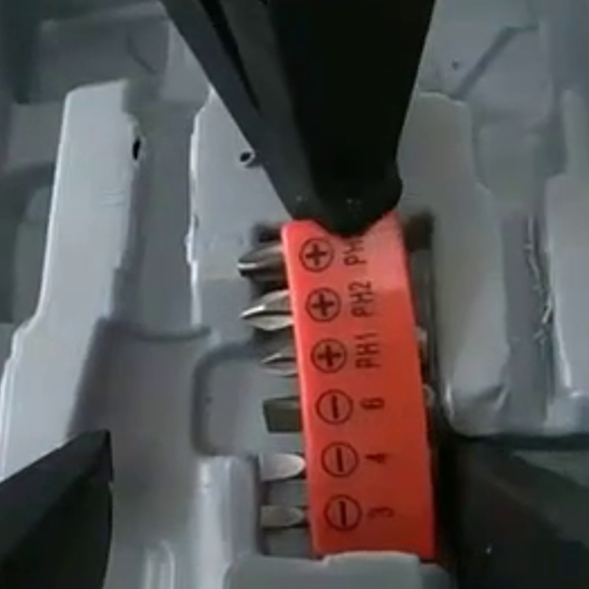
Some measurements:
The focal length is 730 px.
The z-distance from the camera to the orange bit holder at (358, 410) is 10.3 cm.
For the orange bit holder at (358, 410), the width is 1.7 cm.
